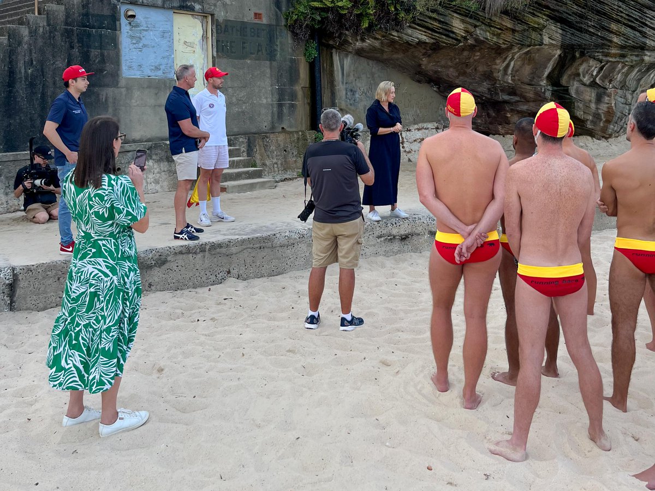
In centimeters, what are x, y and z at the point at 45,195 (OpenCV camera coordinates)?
(-341, -60, 757)

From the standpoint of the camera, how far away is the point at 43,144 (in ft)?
28.8

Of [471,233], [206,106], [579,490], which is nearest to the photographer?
[579,490]

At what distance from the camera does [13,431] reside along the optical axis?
362 centimetres

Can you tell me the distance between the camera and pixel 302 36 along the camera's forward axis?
11.4 metres

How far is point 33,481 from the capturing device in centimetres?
318

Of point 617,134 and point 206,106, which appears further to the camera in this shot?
point 617,134

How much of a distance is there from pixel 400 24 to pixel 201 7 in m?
3.68

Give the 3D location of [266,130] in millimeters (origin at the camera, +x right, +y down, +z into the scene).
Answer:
(-1111, -2108, 11445)

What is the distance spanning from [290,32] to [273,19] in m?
0.42

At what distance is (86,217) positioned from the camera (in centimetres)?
333

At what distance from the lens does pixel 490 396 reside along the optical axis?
407 centimetres

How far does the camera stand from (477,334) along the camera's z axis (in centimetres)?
378

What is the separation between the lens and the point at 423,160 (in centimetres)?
377

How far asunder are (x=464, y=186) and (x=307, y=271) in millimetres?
3565

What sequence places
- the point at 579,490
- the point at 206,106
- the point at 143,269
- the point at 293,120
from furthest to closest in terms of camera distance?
the point at 293,120 > the point at 206,106 > the point at 143,269 > the point at 579,490

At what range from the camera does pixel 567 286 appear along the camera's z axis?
322 centimetres

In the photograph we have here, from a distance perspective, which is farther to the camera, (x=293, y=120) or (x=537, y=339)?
(x=293, y=120)

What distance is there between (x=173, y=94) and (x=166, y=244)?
1.57 meters

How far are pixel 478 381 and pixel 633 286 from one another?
3.89ft

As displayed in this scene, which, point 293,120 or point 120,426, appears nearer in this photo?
point 120,426

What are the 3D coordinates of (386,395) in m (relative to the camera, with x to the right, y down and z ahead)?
(0.38, 0.98, 4.07)

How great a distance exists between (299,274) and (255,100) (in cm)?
527
